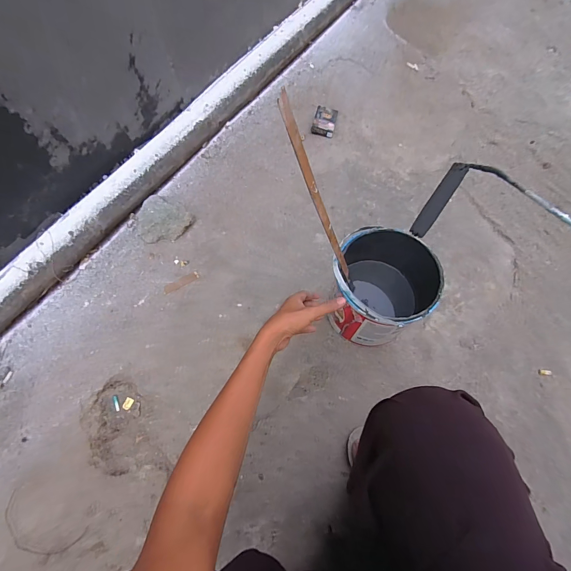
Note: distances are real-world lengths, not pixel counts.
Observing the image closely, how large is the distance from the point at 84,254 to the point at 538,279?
3.495 ft

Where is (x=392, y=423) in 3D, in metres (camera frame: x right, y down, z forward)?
(0.108, 0.141, 0.336)

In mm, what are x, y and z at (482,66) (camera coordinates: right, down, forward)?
(647, -719, 1092)

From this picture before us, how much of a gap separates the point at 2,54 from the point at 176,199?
39.5 centimetres

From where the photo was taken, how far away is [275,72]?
1024 mm

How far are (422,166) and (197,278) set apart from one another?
0.677 metres

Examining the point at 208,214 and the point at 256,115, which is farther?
the point at 256,115

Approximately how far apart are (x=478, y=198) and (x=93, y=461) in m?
1.072

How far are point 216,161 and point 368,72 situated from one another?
1.927 feet

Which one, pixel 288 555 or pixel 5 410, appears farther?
pixel 5 410

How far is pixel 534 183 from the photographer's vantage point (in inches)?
35.50

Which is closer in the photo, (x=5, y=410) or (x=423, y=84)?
(x=5, y=410)

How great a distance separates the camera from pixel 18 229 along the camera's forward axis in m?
0.702

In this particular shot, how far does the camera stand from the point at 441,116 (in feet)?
3.274

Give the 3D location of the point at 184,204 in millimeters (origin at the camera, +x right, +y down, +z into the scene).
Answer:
(-260, -206, 842)

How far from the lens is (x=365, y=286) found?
2.663 feet

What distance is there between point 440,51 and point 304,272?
95.5 cm

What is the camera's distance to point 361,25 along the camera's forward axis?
114.9 cm

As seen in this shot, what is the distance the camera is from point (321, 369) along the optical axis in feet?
2.290

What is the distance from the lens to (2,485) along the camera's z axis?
1.987 ft

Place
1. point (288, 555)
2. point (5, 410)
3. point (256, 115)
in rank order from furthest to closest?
point (256, 115)
point (5, 410)
point (288, 555)

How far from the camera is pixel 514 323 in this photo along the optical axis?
740 millimetres

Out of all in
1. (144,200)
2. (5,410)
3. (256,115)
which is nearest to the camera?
(5,410)
